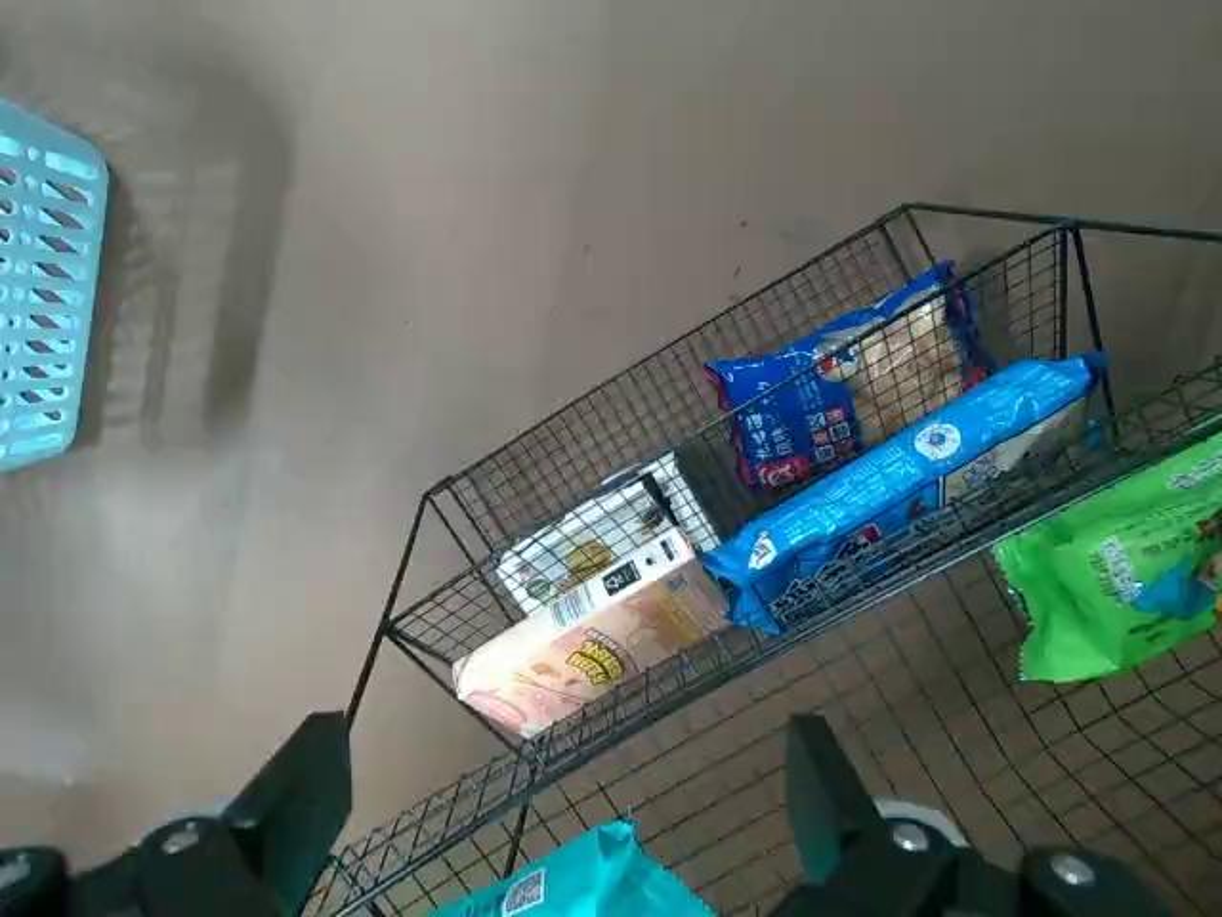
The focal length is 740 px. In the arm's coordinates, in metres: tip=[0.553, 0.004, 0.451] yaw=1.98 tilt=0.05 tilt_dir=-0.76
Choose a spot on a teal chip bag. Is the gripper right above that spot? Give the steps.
Teal chip bag: pixel (596, 877)
Spot straight below the gripper: (630, 455)
Offset right in the image: about -0.002 m
Offset up in the image: about -0.092 m
Image right, in the arm's axes = (cos(yaw), sin(yaw)) = (cos(1.98), sin(1.98)) = (-0.398, 0.917)
Image up, in the arm's axes = (-sin(yaw), cos(yaw)) = (-0.917, -0.398)
Move = offset right * image right + offset up * image up = -0.002 * (-0.398, 0.917) + (-0.092) * (-0.917, -0.398) = (0.085, 0.035) m
New position = tip + move = (0.553, 0.004) + (0.085, 0.035) = (0.638, 0.039) m
Distance to move = sqrt(0.085^2 + 0.035^2) = 0.092 m
Lined up (within 0.02 m)? 0.092 >= 0.02, so no
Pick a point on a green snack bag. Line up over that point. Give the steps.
Green snack bag: pixel (1117, 574)
Spot straight below the gripper: (630, 455)
Offset right in the image: about 0.144 m
Offset up in the image: about 0.016 m, ignoring height (the point only appears below the landing spot because of the viewpoint)
Image right, in the arm's axes = (cos(yaw), sin(yaw)) = (cos(1.98), sin(1.98)) = (-0.398, 0.917)
Image up, in the arm's axes = (-sin(yaw), cos(yaw)) = (-0.917, -0.398)
Move = offset right * image right + offset up * image up = 0.144 * (-0.398, 0.917) + 0.016 * (-0.917, -0.398) = (-0.072, 0.126) m
New position = tip + move = (0.553, 0.004) + (-0.072, 0.126) = (0.481, 0.130) m
Distance to move = sqrt((-0.072)^2 + 0.126^2) = 0.145 m
Lined up already (within 0.02 m)? 0.145 >= 0.02, so no
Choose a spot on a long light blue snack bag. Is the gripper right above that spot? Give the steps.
Long light blue snack bag: pixel (1016, 415)
Spot straight below the gripper: (630, 455)
Offset right in the image: about 0.205 m
Offset up in the image: about 0.045 m
Image right, in the arm's axes = (cos(yaw), sin(yaw)) = (cos(1.98), sin(1.98)) = (-0.398, 0.917)
Image up, in the arm's axes = (-sin(yaw), cos(yaw)) = (-0.917, -0.398)
Move = offset right * image right + offset up * image up = 0.205 * (-0.398, 0.917) + 0.045 * (-0.917, -0.398) = (-0.123, 0.170) m
New position = tip + move = (0.553, 0.004) + (-0.123, 0.170) = (0.430, 0.174) m
Distance to move = sqrt((-0.123)^2 + 0.170^2) = 0.210 m
Lined up (within 0.02 m)? 0.210 >= 0.02, so no
